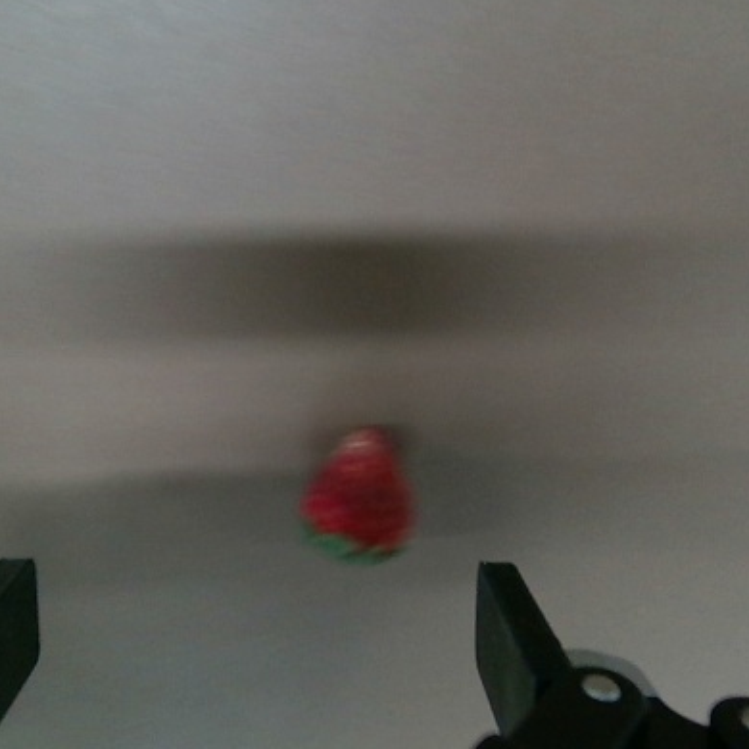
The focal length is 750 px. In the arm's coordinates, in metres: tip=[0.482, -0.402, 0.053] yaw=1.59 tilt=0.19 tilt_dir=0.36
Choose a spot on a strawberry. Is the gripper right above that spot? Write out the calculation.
Strawberry: pixel (358, 509)
Where the gripper would land: (257, 451)
Error right in the picture ≈ 0.027 m
Error up in the picture ≈ -0.009 m
Picture right, in the arm's axes = (cos(yaw), sin(yaw)) = (cos(1.59), sin(1.59)) = (-0.019, 1.000)
Picture up, in the arm's axes = (-sin(yaw), cos(yaw)) = (-1.000, -0.019)
Move = error right * picture right + error up * picture up = 0.027 * (-0.019, 1.000) + (-0.009) * (-1.000, -0.019) = (0.008, 0.027) m
New position = tip + move = (0.482, -0.402) + (0.008, 0.027) = (0.490, -0.375) m
Length of the move = sqrt(0.008^2 + 0.027^2) = 0.028 m
Lined up (within 0.02 m)? 0.028 >= 0.02, so no
